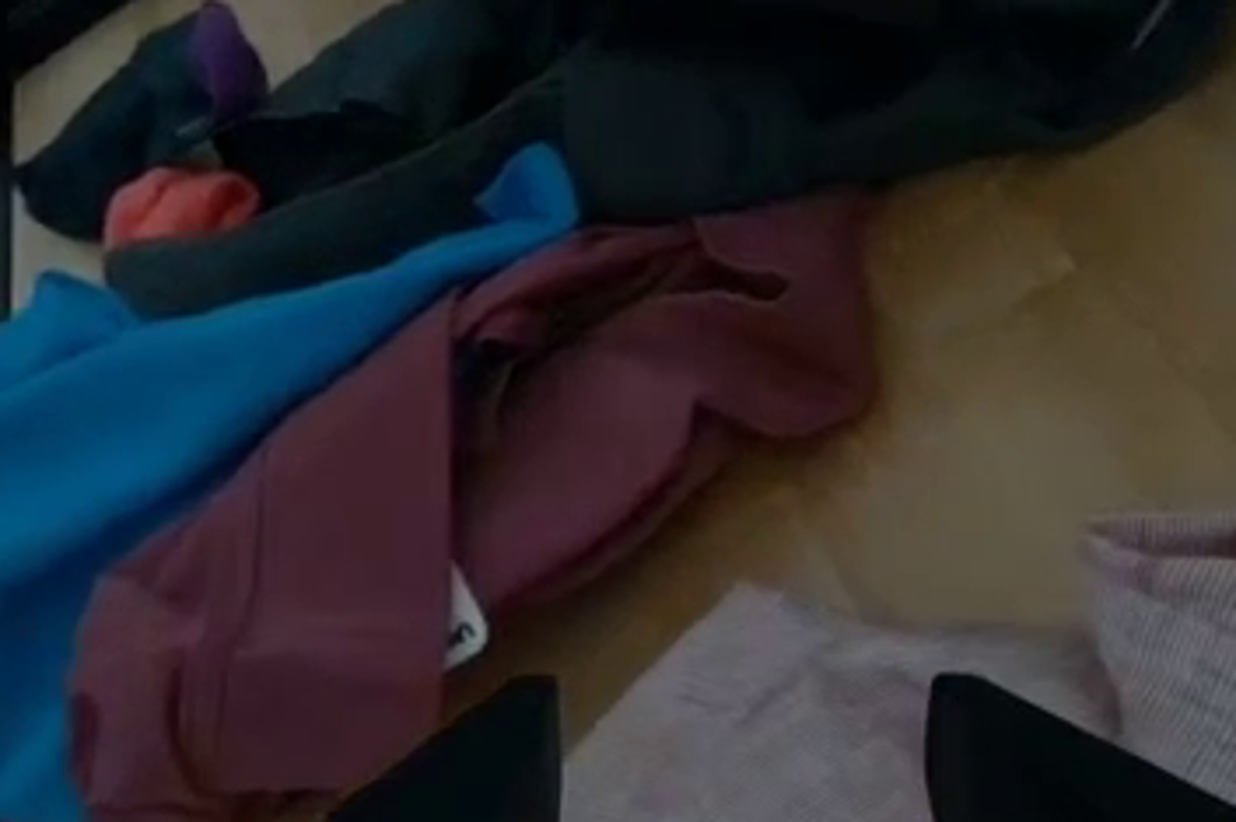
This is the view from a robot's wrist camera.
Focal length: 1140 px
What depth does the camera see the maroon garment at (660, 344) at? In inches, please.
10.7
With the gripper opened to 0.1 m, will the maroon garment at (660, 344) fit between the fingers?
yep
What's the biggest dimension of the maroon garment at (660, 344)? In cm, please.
23.4
